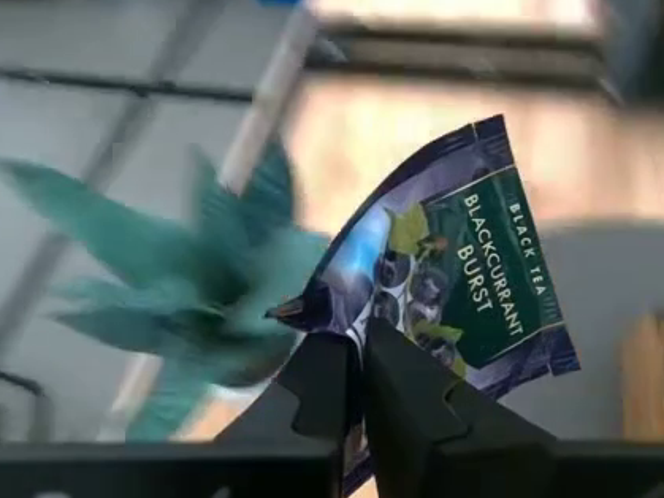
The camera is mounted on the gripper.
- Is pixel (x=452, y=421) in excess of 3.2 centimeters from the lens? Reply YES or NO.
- YES.
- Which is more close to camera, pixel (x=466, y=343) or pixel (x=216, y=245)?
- Pixel (x=466, y=343).
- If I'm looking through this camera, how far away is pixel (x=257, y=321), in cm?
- 25.0 centimeters.
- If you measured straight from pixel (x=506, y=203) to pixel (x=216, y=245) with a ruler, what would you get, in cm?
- 18.2 centimeters.
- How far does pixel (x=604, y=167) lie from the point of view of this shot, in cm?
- 46.7 centimeters.
